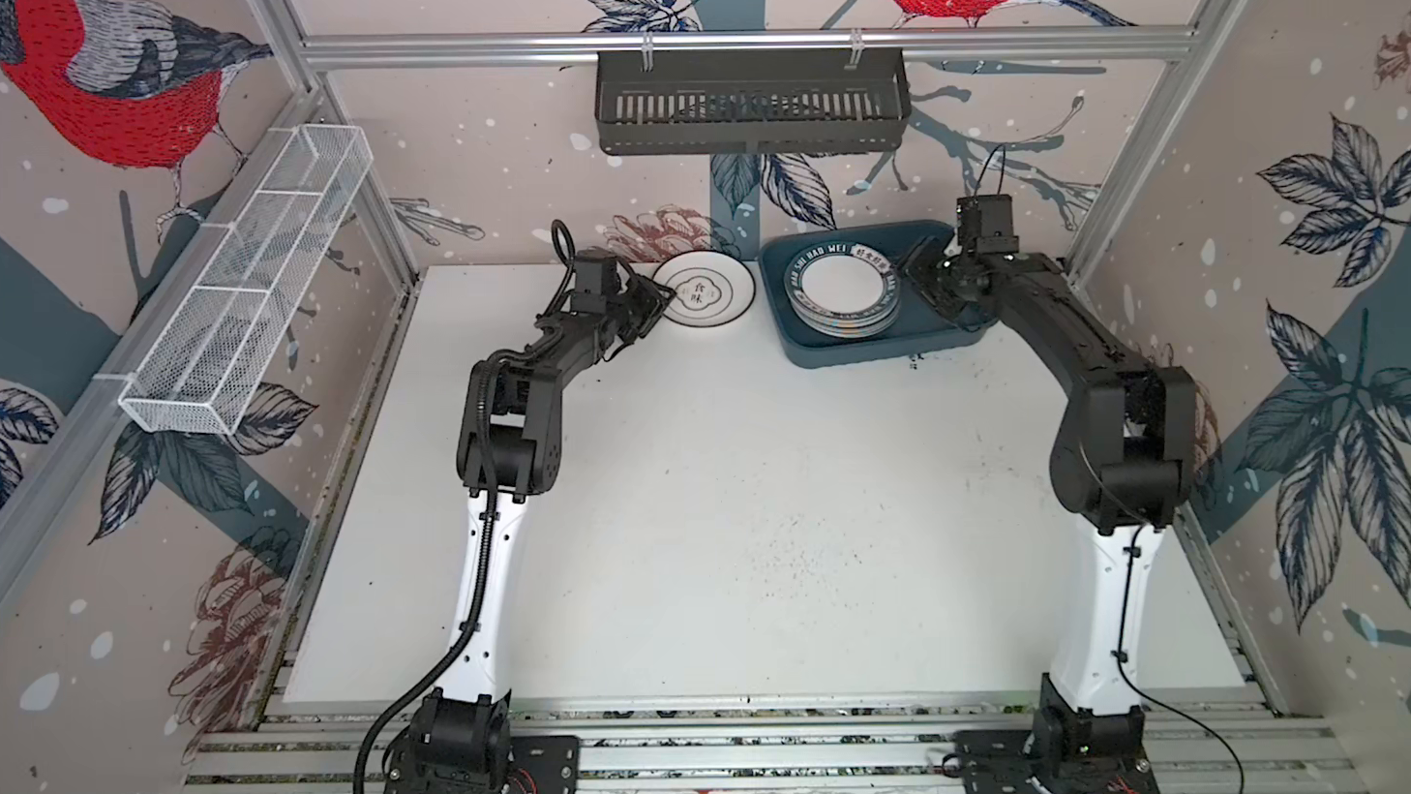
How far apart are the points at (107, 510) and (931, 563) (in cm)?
89.1
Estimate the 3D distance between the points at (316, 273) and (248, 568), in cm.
37.5
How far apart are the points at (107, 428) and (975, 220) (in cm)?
89.1
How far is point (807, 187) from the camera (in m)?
1.162
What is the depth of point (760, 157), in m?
1.119
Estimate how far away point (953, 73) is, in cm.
100.4
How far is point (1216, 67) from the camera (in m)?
0.935
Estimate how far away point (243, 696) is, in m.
0.837
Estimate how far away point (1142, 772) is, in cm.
73.9
